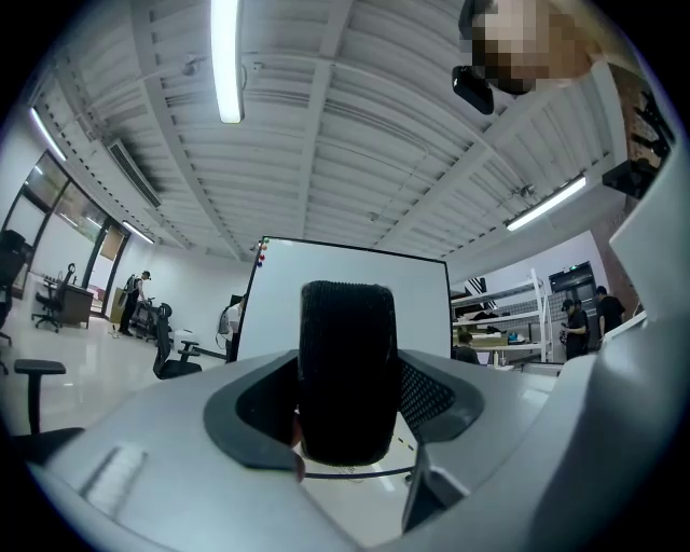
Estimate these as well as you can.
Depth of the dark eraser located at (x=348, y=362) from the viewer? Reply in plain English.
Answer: From the lens, the dark eraser located at (x=348, y=362) is about 91 millimetres away.
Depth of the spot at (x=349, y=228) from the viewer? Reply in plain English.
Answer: From the lens, the spot at (x=349, y=228) is about 2913 millimetres away.
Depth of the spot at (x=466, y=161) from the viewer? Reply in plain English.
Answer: From the lens, the spot at (x=466, y=161) is about 1273 millimetres away.
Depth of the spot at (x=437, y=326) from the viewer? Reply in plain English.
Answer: From the lens, the spot at (x=437, y=326) is about 865 millimetres away.
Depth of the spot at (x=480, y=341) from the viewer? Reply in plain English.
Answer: From the lens, the spot at (x=480, y=341) is about 1936 millimetres away.
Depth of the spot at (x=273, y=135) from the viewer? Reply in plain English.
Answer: From the lens, the spot at (x=273, y=135) is about 1313 millimetres away.
